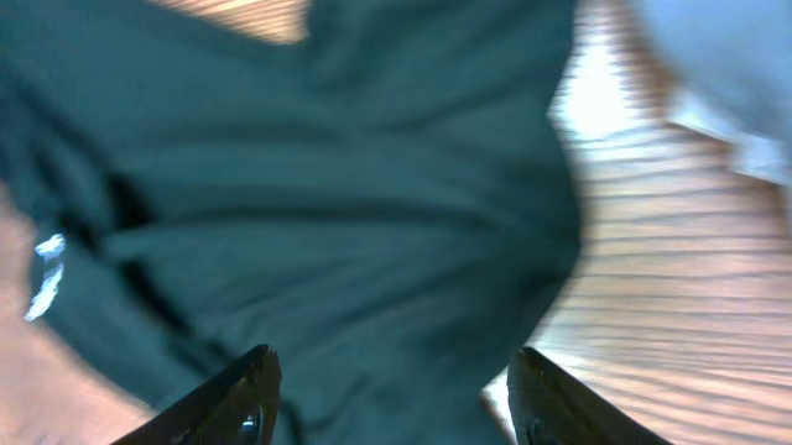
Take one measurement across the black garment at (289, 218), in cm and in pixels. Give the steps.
Physical size ≈ 24.3 cm
Opposite edges: (289, 46), (289, 404)
Size in pixels = 404 - 46 = 358 px
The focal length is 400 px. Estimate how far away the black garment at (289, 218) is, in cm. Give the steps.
Distance = focal length * physical size / size in pixels = 400 * 24.3 / 358 = 27.2 cm
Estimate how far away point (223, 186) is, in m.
0.284
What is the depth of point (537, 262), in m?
0.216
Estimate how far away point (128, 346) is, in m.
0.344
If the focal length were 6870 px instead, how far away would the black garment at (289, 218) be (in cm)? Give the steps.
Distance = focal length * physical size / size in pixels = 6870 * 24.3 / 358 = 466.3 cm
